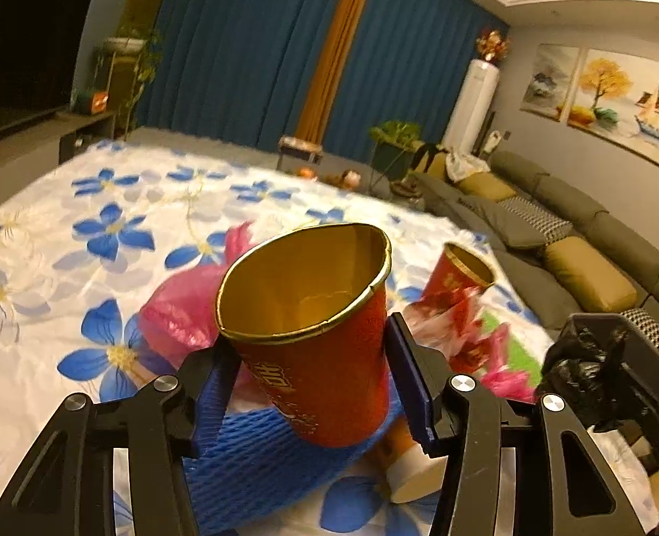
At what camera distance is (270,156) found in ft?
9.835

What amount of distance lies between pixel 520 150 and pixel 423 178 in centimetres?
115.0

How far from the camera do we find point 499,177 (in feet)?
8.443

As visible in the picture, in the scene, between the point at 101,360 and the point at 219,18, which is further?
the point at 219,18

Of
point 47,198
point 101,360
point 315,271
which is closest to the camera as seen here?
point 315,271

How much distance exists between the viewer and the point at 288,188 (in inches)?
21.91

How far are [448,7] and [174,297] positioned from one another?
3.824m

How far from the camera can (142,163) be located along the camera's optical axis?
1.488 feet

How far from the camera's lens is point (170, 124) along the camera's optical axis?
2.794 meters

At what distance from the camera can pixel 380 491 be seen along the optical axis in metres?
0.170

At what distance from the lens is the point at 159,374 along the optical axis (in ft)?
0.620

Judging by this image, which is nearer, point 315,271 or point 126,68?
point 315,271

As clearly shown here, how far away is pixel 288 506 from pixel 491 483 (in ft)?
0.487

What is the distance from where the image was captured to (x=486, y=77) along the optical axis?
261.2cm

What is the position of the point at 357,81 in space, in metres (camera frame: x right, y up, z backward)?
(0.300, 1.846, -2.842)

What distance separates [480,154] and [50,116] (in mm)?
3779

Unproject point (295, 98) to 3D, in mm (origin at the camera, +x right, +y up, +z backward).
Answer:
(-330, 1658, -2864)
